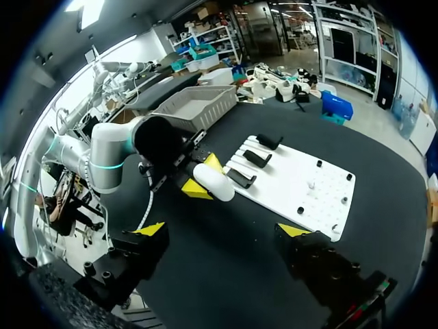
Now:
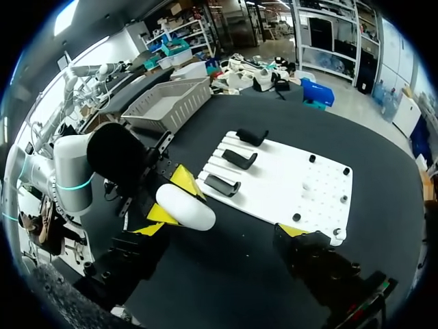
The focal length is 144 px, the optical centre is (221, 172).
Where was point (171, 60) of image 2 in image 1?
[198, 64]
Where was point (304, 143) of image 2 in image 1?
[314, 150]
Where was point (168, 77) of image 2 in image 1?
[195, 80]
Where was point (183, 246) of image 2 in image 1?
[200, 227]
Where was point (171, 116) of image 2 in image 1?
[200, 118]
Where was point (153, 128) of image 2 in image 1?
[183, 127]
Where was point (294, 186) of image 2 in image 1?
[301, 184]
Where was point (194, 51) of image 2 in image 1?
[221, 56]
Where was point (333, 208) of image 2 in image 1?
[334, 208]
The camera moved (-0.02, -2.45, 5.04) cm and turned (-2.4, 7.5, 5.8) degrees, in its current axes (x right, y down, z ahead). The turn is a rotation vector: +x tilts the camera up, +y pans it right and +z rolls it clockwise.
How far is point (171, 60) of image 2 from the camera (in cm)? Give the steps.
In image 1: (198, 64)
Lens distortion: too large to triangulate
Depth by eye ≈ 186.2 cm
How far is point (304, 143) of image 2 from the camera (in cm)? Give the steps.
In image 1: (314, 150)
Lens distortion: too large to triangulate
Depth by eye ≈ 27.8 cm
